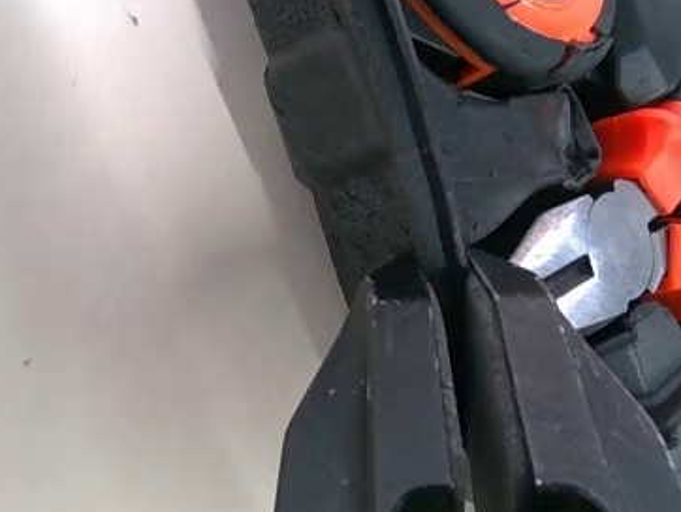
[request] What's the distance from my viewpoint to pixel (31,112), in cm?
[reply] 10.4 cm
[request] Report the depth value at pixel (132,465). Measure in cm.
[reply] 10.3 cm
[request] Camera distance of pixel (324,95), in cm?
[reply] 9.7 cm
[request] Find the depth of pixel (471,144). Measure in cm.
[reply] 10.6 cm
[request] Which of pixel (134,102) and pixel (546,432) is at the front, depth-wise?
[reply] Pixel (546,432)
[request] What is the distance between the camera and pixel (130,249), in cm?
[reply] 10.8 cm
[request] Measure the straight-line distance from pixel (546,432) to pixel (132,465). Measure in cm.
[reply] 6.2 cm
